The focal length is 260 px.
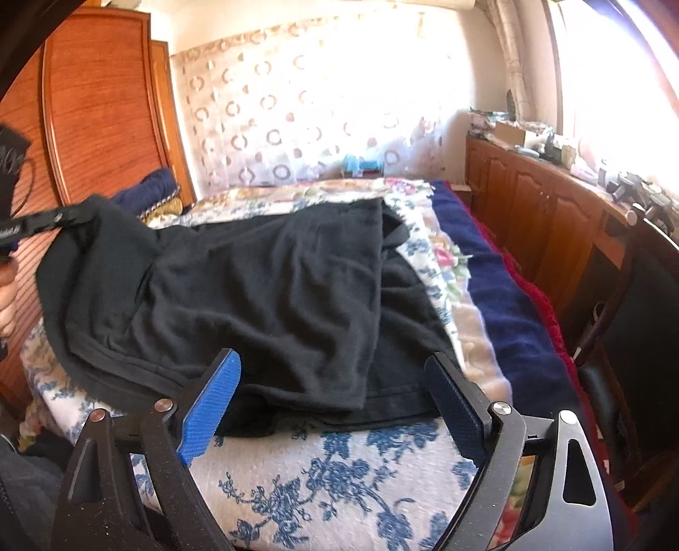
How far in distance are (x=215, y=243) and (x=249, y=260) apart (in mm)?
99

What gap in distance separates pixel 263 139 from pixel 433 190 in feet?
4.808

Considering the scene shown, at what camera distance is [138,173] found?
38.45 inches

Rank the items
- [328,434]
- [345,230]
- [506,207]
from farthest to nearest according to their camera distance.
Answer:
[506,207] > [345,230] > [328,434]

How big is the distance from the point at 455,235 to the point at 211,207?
1250 millimetres

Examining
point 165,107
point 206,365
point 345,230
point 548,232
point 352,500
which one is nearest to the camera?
point 352,500

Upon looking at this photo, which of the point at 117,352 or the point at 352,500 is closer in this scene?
the point at 352,500

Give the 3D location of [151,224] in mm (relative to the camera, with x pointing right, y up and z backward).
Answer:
(-412, 128, -484)

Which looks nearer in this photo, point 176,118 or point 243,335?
point 243,335

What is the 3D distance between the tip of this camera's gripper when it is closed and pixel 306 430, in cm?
6.2

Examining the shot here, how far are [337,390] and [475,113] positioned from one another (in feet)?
7.144

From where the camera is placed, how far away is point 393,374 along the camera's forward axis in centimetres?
16.6

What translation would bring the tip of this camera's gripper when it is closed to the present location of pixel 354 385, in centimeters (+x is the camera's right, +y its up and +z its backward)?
(1.3, -2.7, -1.9)

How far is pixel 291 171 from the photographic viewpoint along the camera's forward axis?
2068 millimetres

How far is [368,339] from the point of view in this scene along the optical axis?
6.91 inches

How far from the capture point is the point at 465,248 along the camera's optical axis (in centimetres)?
76.3

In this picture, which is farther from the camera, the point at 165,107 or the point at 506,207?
the point at 165,107

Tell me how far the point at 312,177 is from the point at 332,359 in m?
2.154

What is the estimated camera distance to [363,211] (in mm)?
332

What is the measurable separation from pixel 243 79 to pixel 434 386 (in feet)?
7.755

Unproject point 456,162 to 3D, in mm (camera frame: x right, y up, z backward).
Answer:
(1054, 993, -1869)

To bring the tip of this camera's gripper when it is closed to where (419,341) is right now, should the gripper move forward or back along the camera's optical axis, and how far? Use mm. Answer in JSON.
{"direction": "forward", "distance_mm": 51}

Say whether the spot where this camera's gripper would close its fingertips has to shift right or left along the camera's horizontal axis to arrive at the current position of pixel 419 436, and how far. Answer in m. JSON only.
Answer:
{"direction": "right", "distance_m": 0.052}

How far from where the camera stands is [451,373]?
0.089m

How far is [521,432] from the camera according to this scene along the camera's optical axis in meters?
0.052

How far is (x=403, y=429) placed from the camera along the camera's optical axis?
0.137 m

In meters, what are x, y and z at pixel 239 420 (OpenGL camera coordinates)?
(-0.061, -0.092, -0.146)
